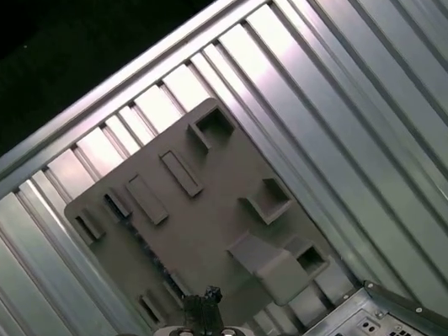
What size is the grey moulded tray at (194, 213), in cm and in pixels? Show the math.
Real span ≈ 21.7 cm
Edge pixels: (137, 151), (258, 310)
Span in the image = sqrt((258 - 137)^2 + (310 - 151)^2) = 200 px
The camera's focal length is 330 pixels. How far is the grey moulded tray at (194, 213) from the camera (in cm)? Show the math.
Distance from the camera = focal length * real span / span in the image = 330 * 21.7 / 200 = 35.8 cm
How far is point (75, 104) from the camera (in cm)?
36.9
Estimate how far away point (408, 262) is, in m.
0.371
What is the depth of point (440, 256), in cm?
37.2
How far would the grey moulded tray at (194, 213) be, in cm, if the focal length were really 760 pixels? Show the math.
Distance from the camera = focal length * real span / span in the image = 760 * 21.7 / 200 = 82.5 cm
